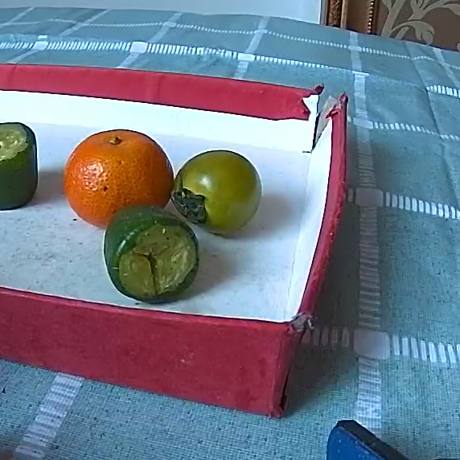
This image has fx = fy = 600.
- Is the red tray at (25, 328) found to the left or right of the orange fruit at (117, 176) in this wrist-cam image?
- left
- With respect to the image's vertical axis, is the orange fruit at (117, 176) displaced down or up from the red tray at (25, 328)?
- up
- From the camera's view, does the green tomato at (218, 192) sit to the right or to the left of the orange fruit at (117, 176)?
- right
